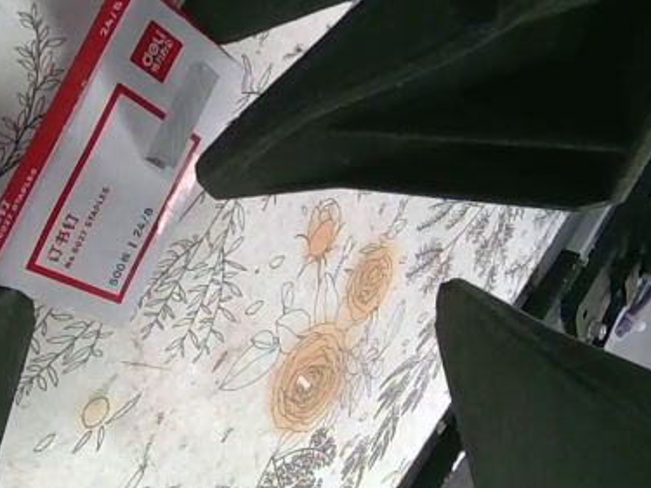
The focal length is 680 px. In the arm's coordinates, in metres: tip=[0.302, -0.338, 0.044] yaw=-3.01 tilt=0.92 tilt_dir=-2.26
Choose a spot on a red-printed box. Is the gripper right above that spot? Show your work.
Red-printed box: at (73, 237)
Going straight down, the gripper lands at: (171, 262)
Gap right in the image ≈ -0.026 m
Gap up in the image ≈ 0.012 m
Image right, in the arm's axes = (cos(yaw), sin(yaw)) = (cos(-3.01), sin(-3.01)) = (-0.991, -0.131)
Image up, in the arm's axes = (-sin(yaw), cos(yaw)) = (0.131, -0.991)
Move = gap right · image right + gap up · image up = -0.026 · (-0.991, -0.131) + 0.012 · (0.131, -0.991) = (0.027, -0.008) m
New position = tip + move = (0.302, -0.338) + (0.027, -0.008) = (0.329, -0.346) m
Length of the move = √(0.027² + (-0.008)²) = 0.028 m
Lined up (within 0.02 m)? 0.028 ≥ 0.02, so no
